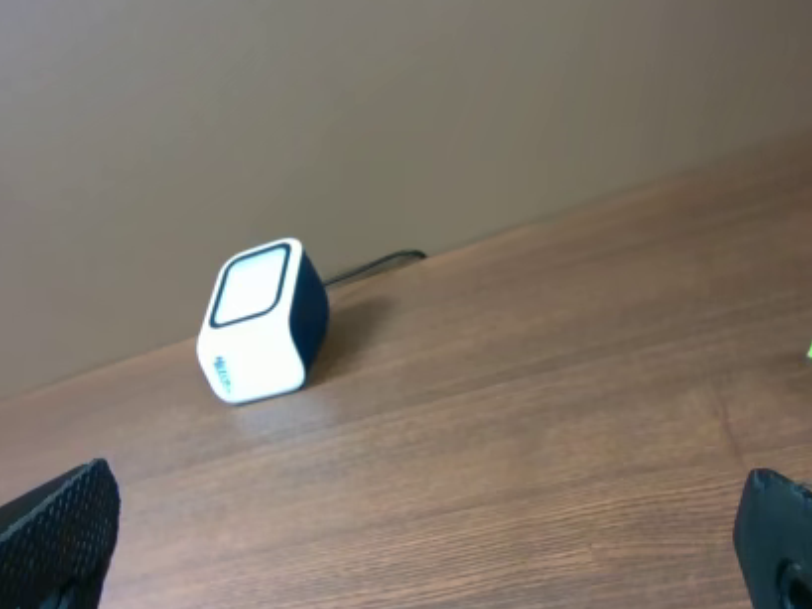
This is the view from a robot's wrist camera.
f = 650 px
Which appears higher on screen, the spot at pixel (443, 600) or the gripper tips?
the gripper tips

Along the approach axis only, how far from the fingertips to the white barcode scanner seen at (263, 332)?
36.1 centimeters

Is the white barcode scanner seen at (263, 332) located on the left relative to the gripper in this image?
yep

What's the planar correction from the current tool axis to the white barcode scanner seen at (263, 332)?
left by 13.0 centimeters, down by 18.7 centimeters

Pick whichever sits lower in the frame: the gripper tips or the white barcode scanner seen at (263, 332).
the gripper tips

